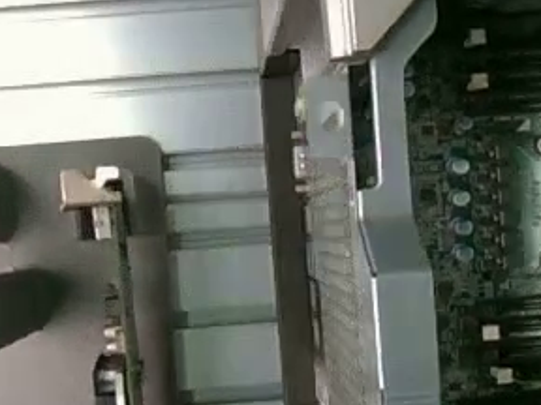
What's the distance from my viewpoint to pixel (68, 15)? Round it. 37 centimeters
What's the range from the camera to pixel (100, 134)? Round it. 37 centimeters
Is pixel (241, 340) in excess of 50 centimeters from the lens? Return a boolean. false
